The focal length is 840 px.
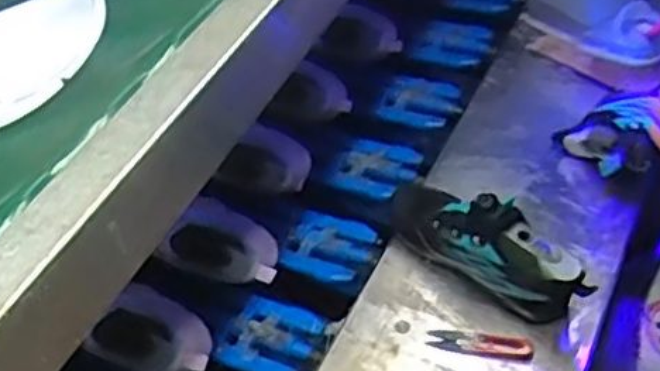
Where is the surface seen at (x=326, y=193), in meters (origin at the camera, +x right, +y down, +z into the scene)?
(-0.004, 0.011, 1.048)

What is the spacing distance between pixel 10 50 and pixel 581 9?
32.56 inches

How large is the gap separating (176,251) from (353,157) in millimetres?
273

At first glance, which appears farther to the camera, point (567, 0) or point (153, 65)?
point (567, 0)

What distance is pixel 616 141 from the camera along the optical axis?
0.923 m

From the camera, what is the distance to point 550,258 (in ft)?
2.641

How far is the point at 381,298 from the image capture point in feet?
2.864

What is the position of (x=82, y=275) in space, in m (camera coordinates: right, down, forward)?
(-0.146, 0.053, 0.489)

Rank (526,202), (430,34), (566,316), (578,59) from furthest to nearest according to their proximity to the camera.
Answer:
(430,34) > (578,59) > (526,202) > (566,316)

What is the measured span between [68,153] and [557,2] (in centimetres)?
82.0

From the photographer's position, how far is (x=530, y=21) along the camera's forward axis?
1173mm

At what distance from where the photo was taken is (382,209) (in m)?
1.027

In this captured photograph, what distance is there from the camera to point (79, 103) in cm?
56.4

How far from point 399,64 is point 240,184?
13.28 inches

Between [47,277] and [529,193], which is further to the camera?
[529,193]

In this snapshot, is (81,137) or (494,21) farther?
(494,21)

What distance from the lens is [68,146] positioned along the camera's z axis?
0.523 m

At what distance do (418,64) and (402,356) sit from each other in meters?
0.533

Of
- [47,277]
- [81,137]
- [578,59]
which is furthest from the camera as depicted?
[578,59]

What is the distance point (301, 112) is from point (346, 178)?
10.9 cm

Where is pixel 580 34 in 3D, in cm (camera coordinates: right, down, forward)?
(33.5, -20.2, 112.9)

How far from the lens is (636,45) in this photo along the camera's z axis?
107.5 cm

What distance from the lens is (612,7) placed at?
113.5 centimetres
